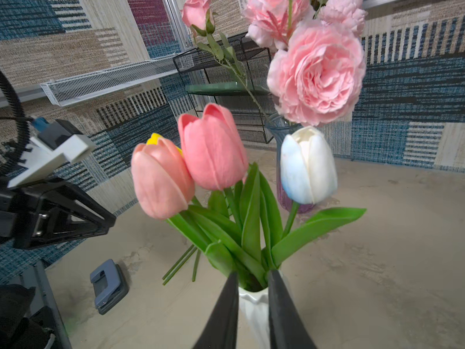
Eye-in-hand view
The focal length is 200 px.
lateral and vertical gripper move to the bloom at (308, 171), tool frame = right 0.029 meters, up 0.040 meters
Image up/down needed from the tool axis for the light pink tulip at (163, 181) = up
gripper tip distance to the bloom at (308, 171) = 0.061 meters
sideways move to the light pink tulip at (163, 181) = left 0.049 meters
